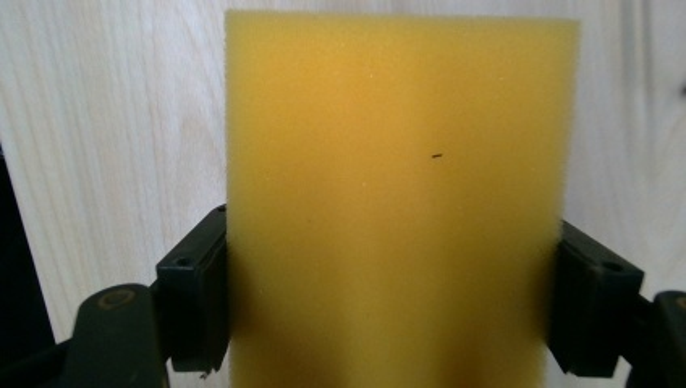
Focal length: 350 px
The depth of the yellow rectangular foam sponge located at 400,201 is 6.8 centimetres.
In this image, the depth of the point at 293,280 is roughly 7.2 centimetres.
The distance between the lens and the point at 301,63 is 6.4 centimetres.
